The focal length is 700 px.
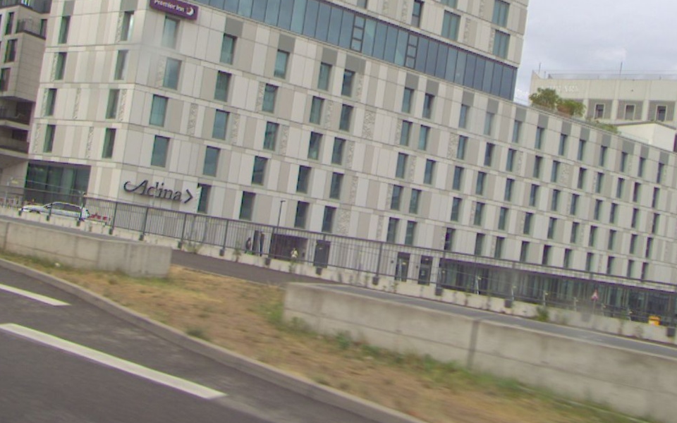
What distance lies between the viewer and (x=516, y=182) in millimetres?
70326

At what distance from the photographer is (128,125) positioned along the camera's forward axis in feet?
170

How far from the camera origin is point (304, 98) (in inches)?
2301

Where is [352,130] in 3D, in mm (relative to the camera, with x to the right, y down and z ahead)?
(1268, -6839, 60833)

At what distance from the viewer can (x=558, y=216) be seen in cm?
7337

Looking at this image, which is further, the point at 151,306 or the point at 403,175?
the point at 403,175

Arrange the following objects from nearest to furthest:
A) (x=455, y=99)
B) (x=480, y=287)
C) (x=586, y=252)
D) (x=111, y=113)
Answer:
(x=480, y=287) → (x=111, y=113) → (x=455, y=99) → (x=586, y=252)

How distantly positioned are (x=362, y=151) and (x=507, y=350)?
53.6 m

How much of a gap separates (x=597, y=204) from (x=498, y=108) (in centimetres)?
1793

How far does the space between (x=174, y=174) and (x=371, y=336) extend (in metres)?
46.3

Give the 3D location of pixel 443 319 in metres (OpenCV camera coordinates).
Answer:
(1.33, 1.30, 8.67)

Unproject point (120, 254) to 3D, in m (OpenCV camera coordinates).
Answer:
(-3.93, 0.75, 12.69)

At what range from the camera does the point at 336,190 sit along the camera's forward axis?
199 ft

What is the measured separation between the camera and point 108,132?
53204 millimetres

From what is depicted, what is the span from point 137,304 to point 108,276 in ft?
9.83

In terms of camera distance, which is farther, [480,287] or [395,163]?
[395,163]

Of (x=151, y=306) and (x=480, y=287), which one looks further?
(x=480, y=287)

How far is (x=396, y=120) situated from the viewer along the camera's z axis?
6305 cm

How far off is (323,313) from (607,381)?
384 cm

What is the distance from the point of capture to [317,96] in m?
59.1

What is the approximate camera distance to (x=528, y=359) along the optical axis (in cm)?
806

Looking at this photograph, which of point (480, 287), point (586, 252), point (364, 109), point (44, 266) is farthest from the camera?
point (586, 252)

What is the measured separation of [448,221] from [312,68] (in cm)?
1944
